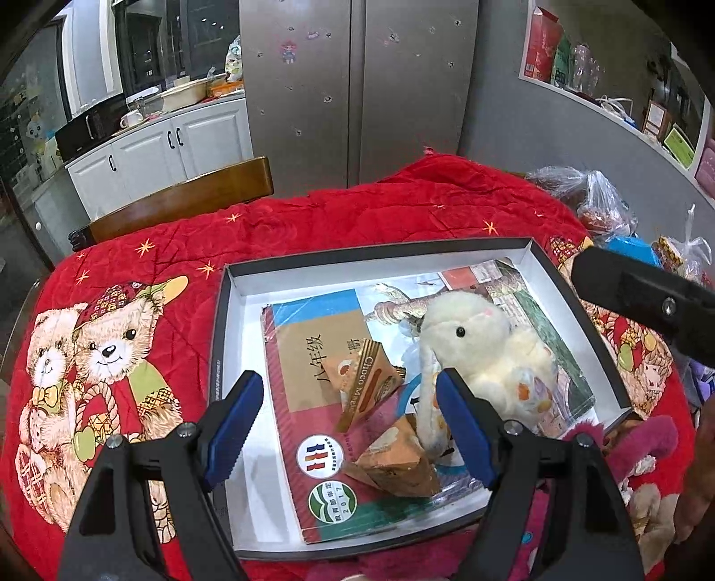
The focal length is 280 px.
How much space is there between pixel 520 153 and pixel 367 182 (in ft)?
2.167

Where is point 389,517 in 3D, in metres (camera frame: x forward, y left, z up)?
(0.125, -0.023, -0.131)

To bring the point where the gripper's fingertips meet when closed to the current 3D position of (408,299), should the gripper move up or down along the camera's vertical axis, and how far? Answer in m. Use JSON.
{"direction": "up", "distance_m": 0.034}

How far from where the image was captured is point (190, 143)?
1.117 meters

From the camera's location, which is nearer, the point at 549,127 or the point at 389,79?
the point at 549,127

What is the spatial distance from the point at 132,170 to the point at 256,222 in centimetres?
154.0

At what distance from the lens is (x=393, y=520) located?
0.124m

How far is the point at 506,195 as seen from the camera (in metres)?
0.349

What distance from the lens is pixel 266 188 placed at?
0.420 m

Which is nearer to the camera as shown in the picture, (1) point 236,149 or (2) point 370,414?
(2) point 370,414

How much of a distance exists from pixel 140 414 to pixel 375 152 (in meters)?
1.147

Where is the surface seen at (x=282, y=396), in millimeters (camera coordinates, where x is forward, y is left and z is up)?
(176, 47, -67)

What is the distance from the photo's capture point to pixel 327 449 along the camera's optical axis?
0.154m

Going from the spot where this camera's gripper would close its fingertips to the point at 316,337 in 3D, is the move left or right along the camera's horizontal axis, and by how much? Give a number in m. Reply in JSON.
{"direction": "left", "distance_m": 0.026}

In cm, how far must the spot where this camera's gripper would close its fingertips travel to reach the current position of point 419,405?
4.9

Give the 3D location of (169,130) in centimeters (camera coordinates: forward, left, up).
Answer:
(101.4, 96.0, 89.5)

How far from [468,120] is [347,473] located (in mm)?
1333

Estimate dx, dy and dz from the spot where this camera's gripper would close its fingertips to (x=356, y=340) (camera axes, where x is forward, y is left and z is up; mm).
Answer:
(76, -5, 4)

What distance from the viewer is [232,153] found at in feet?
4.085

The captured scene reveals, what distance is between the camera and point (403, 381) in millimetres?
184

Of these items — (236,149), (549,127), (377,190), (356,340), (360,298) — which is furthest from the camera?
(236,149)

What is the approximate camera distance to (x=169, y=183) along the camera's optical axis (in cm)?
124.7

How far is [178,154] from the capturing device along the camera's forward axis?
1135 mm

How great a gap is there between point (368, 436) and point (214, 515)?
5.08 inches

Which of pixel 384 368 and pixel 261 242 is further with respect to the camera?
pixel 261 242

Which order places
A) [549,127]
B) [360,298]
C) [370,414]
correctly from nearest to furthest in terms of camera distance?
[370,414] → [360,298] → [549,127]

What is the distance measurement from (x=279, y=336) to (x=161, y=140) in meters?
1.553
